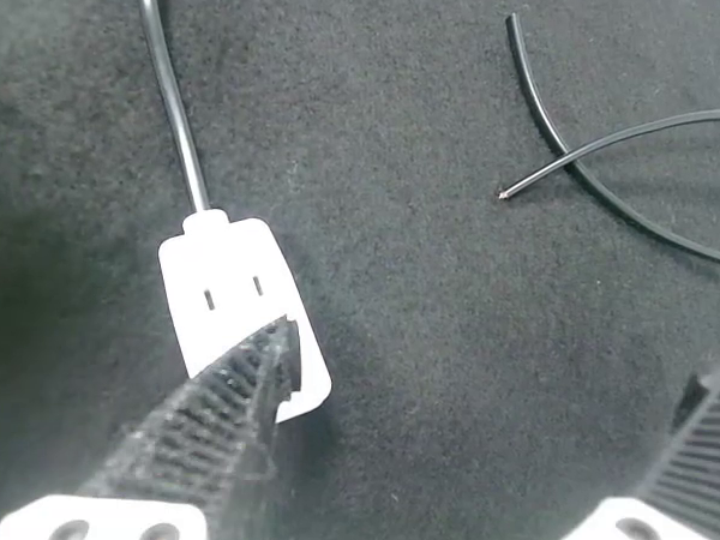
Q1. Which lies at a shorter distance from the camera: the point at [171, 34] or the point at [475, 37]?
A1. The point at [171, 34].

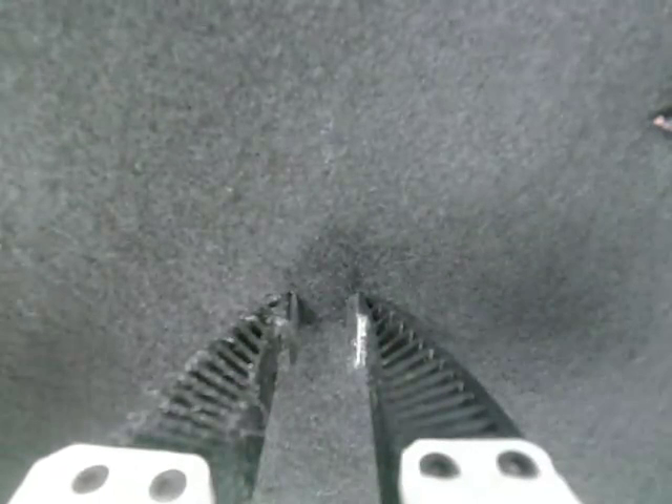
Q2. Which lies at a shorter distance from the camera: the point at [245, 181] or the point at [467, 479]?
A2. The point at [467, 479].

